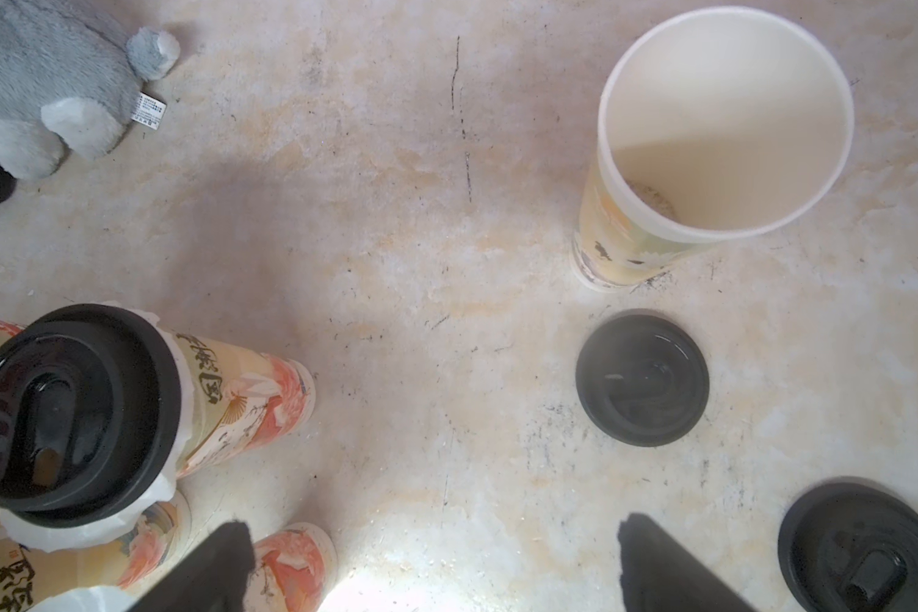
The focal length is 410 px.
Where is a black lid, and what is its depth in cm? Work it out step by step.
Position in the image: (74, 407)
Edge pixels: (42, 317), (103, 517)
Size in the image = sqrt((103 - 42)^2 + (517 - 317)^2) = 209 px
Actual size ≈ 8.3 cm
Distance from the camera = focal length * actual size / size in the image = 410 * 8.3 / 209 = 16.3 cm
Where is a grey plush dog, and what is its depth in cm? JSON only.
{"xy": [33, 66], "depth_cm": 34.1}
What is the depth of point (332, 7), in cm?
39.9
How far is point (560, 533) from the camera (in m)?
0.305
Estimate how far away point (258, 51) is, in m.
0.406
